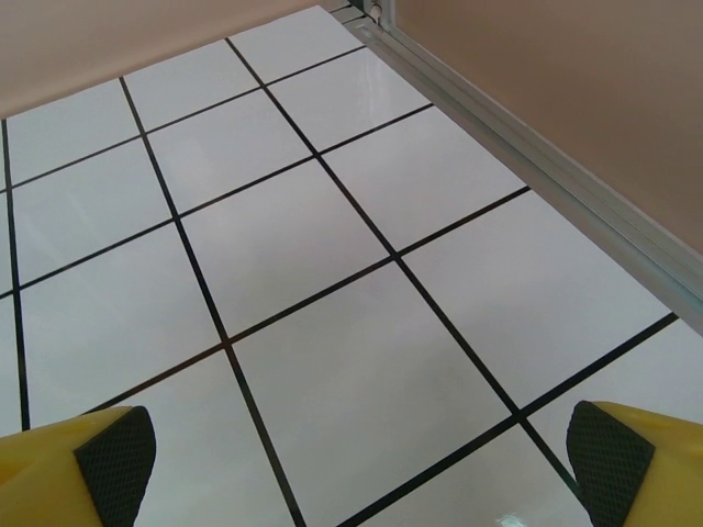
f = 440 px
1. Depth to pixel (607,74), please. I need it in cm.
25.4
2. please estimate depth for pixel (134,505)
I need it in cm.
8.7
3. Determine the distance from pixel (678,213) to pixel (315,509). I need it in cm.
23.6
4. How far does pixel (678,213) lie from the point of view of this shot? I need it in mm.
231
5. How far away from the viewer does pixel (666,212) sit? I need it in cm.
23.4
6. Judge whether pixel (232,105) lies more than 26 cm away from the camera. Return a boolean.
True
